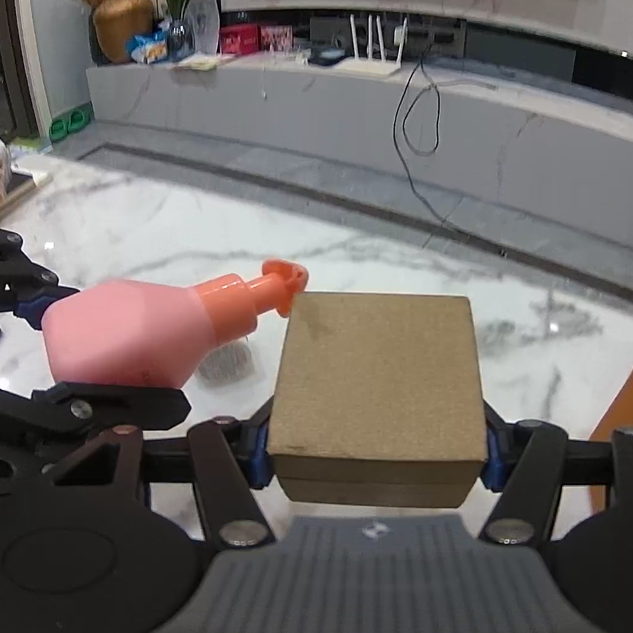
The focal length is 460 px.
After spinning the image a full circle, would the long grey console located at x=446, y=127 lie right or left of centre?
=> right
If this photo were printed as a transparency, would the bottle located at x=131, y=334 appear on the right or left when viewed face-up?
=> left
Suppose something hits the long grey console located at x=446, y=127 on the side next to the round jar located at x=228, y=364. Does the long grey console located at x=446, y=127 move right or left in the image?
=> right
Would the bottle located at x=131, y=334 need a longer hook than the long grey console located at x=446, y=127 to pull it in to the camera?
=> no
Would an on-camera flash light the bottle located at x=131, y=334 more strongly than the round jar located at x=228, y=364?
=> yes
